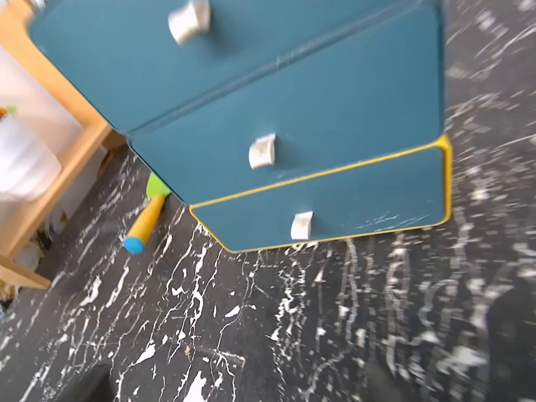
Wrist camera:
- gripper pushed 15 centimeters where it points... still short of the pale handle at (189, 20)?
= no
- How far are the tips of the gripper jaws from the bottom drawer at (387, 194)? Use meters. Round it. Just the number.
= 0.16
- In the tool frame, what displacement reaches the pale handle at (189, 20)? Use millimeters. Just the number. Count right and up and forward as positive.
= (-23, 102, 84)
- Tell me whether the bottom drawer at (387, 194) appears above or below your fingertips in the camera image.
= above
